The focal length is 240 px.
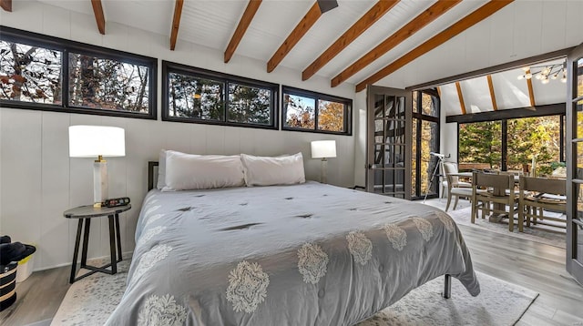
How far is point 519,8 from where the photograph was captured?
2799 millimetres

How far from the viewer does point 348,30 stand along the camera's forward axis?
3.08 meters

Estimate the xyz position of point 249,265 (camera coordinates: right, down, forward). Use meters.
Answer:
(-0.16, 0.38, 0.89)

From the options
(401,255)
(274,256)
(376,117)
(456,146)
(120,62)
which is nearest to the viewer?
(274,256)

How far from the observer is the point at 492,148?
652 cm

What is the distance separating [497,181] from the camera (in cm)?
361

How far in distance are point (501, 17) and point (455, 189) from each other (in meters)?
2.82

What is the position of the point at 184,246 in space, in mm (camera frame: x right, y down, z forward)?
(-433, 337, 959)

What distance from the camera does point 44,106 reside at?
2262 millimetres

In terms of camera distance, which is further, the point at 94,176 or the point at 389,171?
the point at 389,171

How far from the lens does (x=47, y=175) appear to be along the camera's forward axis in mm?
2279

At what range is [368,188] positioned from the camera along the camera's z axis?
368 cm

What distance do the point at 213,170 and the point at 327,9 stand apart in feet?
6.13

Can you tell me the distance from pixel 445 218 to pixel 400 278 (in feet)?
2.08

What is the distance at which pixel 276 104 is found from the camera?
3717mm

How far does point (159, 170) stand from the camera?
258 cm

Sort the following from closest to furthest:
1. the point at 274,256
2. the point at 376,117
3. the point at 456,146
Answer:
the point at 274,256 → the point at 376,117 → the point at 456,146

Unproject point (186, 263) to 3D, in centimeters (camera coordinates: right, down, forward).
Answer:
(-37, 36, 84)

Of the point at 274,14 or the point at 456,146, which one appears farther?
the point at 456,146

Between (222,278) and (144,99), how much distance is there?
108 inches

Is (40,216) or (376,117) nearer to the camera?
(40,216)

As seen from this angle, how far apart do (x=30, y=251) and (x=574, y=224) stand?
484cm

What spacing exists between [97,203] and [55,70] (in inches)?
56.4
